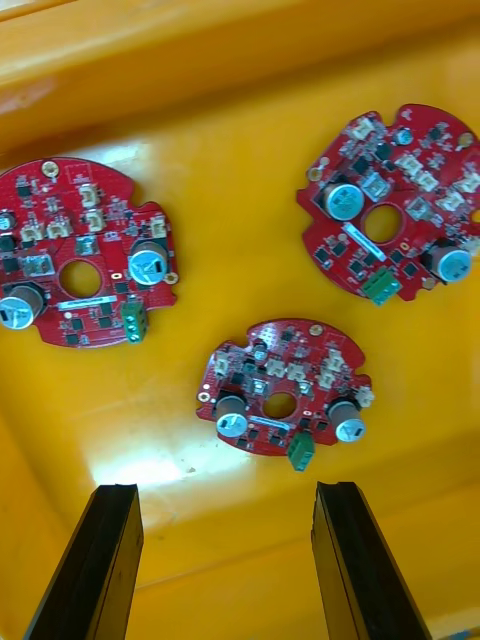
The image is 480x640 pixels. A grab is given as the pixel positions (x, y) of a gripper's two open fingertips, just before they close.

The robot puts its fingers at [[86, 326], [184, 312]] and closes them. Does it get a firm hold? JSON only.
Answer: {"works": true}

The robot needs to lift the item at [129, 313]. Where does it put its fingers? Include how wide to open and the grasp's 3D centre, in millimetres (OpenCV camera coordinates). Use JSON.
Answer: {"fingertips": [[103, 323], [167, 315]], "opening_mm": 31, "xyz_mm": [-47, 5, 193]}

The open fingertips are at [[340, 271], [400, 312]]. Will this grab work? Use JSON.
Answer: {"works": true}

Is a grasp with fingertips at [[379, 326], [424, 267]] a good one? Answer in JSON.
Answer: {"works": false, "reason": "misses"}

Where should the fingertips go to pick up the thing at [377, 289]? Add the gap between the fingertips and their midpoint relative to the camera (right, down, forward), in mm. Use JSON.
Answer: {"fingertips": [[359, 267], [394, 302]], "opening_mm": 30, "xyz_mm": [75, -13, 200]}

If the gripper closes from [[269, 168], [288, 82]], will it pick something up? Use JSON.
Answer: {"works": false, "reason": "misses"}

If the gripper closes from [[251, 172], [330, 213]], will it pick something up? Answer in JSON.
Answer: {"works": false, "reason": "finger_hits_object"}

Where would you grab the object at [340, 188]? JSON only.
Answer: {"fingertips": [[318, 236], [357, 158]]}

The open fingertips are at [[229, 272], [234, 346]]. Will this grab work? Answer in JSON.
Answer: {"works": false, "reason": "misses"}

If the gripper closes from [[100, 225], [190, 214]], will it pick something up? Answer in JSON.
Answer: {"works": false, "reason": "slips"}

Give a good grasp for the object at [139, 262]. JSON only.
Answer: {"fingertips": [[105, 251], [193, 244]]}

